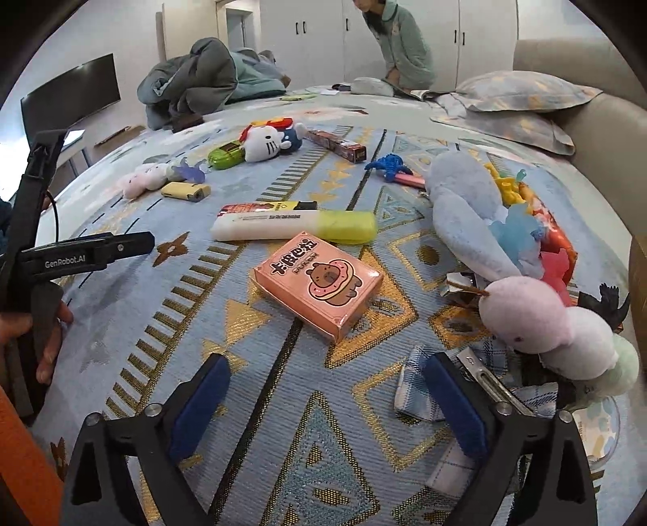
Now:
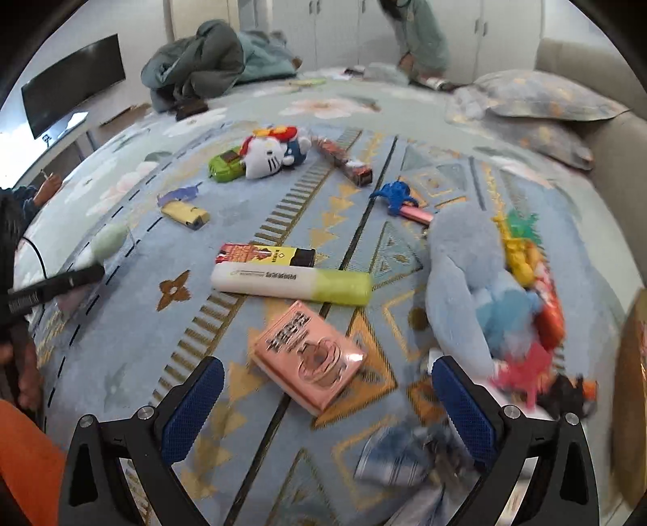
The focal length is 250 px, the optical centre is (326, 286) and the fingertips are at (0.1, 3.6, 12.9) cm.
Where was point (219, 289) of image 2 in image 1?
[220, 239]
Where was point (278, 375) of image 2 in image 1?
[284, 298]
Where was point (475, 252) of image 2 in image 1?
[474, 185]
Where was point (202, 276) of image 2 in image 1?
[202, 235]
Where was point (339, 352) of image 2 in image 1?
[352, 270]
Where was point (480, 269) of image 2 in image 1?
[481, 199]
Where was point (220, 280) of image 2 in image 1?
[222, 229]
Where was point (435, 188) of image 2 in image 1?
[426, 164]
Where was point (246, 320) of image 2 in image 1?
[248, 262]
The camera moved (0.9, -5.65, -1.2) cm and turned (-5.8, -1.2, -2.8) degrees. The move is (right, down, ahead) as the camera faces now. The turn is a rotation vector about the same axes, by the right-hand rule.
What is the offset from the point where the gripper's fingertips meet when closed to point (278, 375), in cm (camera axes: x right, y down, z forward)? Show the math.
In image 1: (284, 298)
Lens distortion: small
Without the rotation = (284, 298) rotated by (5.8, 1.2, 2.8) degrees = (289, 271)
Shift in y = 271 - 375 = -104 px
Pixels from centre = 271 - 286 = -15 px
Depth = (focal length × move down - pixels from centre × move ahead) / shift = (250 × (-5.65) - (-15) × (-1.2)) / (-104) = (-1412.5 - 18) / (-104) = -1430.5 / (-104) = 13.8 cm
Right of the camera ≈ -2.8 cm
Down from the camera ≈ 5.2 cm
Offset = (right, down, depth) - fingertips = (-2.8, 5.2, 13.8) - (0.1, 3.6, 12.9) = (-2.9, 1.6, 0.9) cm
Is that point where the fingertips would close? maybe
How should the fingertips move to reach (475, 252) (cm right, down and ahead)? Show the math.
In image 1: (474, 185)
Lens distortion: too large to triangulate
Depth ≈ 14.4 cm
Right of the camera ≈ 9.9 cm
Down from the camera ≈ -2.3 cm
Offset = (right, down, depth) - fingertips = (9.9, -2.3, 14.4) - (0.1, 3.6, 12.9) = (9.8, -5.9, 1.5) cm
Is that point where the fingertips would close? no
